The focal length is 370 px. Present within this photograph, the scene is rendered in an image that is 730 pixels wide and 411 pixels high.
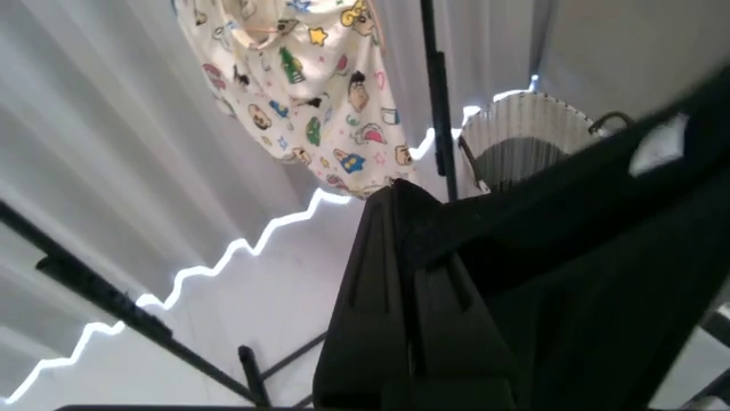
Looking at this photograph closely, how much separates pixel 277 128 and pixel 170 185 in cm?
64.0

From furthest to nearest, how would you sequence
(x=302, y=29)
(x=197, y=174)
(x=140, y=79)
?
(x=197, y=174) → (x=140, y=79) → (x=302, y=29)

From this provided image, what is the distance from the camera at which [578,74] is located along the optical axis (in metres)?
1.486

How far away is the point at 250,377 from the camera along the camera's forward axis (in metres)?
1.093

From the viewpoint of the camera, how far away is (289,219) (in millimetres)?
1480

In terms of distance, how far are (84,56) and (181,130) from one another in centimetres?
27.2

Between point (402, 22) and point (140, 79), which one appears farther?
point (402, 22)

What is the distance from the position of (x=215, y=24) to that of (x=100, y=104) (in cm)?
55.4

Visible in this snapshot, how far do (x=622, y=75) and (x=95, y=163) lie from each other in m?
1.747

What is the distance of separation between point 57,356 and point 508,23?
1.930 metres

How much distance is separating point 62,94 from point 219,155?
0.401m

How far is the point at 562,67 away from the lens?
1.524 m

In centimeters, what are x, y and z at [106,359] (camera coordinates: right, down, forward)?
(-84.6, 50.4, 122.4)

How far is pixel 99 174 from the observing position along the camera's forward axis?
3.171 ft

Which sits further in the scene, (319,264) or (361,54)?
(319,264)

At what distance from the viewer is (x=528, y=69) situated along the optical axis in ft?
5.137

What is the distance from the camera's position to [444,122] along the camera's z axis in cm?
77.4

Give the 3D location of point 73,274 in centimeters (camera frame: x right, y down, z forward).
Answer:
(-44.1, 10.3, 56.4)

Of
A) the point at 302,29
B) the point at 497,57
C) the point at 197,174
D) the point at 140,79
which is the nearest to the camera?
the point at 302,29

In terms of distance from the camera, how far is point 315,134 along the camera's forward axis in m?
0.627

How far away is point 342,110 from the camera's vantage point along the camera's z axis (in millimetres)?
593

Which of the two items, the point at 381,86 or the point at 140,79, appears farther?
the point at 140,79

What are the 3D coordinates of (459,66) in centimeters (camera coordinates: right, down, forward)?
(36.5, -52.2, 136.7)
